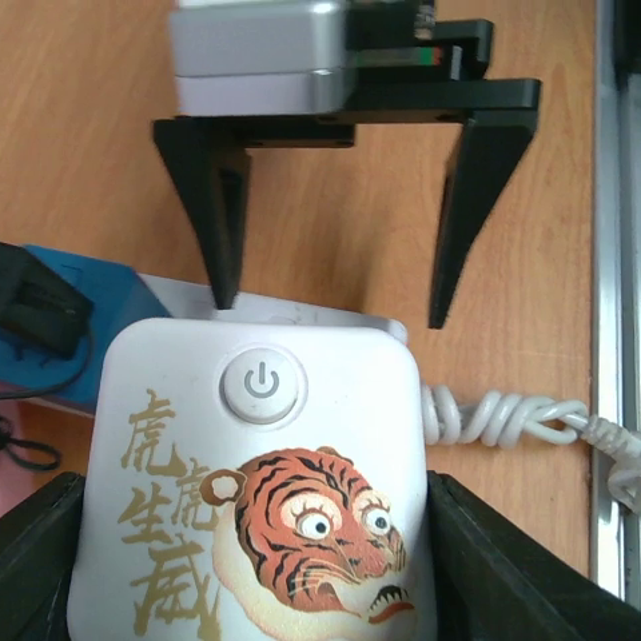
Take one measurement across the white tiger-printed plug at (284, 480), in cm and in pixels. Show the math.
True size ≈ 5.5 cm
Edges: (87, 480), (426, 480)
Size in pixels = 426 − 87 = 339 px
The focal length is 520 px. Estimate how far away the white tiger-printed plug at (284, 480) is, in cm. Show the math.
Depth = focal length × true size / size in pixels = 520 × 5.5 / 339 = 8.4 cm
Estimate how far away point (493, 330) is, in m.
0.279
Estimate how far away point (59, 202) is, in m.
0.346
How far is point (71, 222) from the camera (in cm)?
33.8
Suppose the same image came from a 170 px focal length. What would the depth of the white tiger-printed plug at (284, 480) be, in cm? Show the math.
Depth = focal length × true size / size in pixels = 170 × 5.5 / 339 = 2.8 cm
